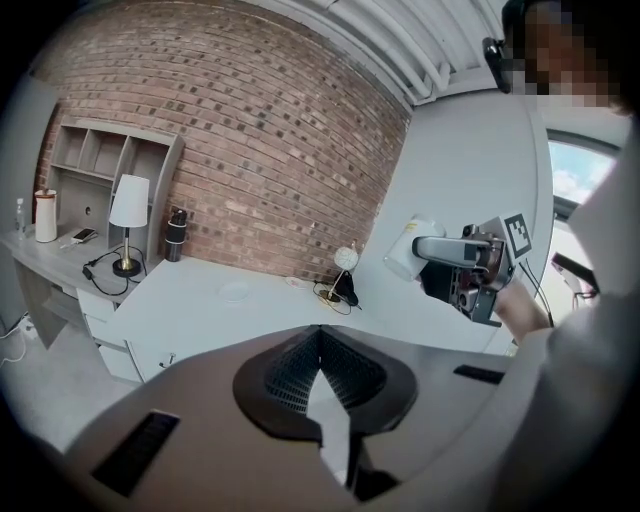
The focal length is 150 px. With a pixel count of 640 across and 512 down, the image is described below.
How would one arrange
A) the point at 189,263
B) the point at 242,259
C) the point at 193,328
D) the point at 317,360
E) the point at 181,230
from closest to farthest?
the point at 317,360 < the point at 193,328 < the point at 181,230 < the point at 189,263 < the point at 242,259

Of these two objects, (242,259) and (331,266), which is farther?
(331,266)

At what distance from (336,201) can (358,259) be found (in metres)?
0.545

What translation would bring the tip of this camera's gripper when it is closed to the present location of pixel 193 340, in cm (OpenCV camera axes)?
(-35.7, 19.2, 20.7)

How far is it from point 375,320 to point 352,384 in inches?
38.50

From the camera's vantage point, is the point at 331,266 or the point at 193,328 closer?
the point at 193,328

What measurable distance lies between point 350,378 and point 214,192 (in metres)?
0.905

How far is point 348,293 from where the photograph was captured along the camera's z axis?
40.10 inches

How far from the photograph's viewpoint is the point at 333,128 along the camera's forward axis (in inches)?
32.19

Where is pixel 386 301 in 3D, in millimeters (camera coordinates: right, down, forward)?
(483, 343, 988)

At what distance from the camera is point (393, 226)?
3.572 feet

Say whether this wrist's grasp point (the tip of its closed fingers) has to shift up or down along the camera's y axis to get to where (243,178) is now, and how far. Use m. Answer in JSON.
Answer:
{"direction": "up", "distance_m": 0.452}

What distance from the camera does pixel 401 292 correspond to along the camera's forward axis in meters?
0.920

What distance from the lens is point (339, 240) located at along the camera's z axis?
3.697 feet

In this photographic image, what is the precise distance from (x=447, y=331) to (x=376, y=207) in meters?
1.017

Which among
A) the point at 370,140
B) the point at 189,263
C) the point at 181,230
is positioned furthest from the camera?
the point at 370,140

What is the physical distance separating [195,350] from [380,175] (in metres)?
1.468

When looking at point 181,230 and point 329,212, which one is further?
point 329,212

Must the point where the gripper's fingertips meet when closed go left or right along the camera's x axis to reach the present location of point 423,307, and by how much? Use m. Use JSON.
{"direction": "right", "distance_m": 0.630}

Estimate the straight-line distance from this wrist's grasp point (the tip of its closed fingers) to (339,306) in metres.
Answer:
0.850

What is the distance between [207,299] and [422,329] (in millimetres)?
1114

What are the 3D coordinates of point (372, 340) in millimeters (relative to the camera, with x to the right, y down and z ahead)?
(34, 54, 83)

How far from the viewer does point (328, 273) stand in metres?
1.184

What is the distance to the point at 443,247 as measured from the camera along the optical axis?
0.457ft

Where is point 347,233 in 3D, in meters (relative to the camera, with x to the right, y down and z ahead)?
(0.225, -0.151, 1.139)

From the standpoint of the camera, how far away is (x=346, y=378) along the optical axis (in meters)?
0.076

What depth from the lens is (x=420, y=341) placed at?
726 millimetres
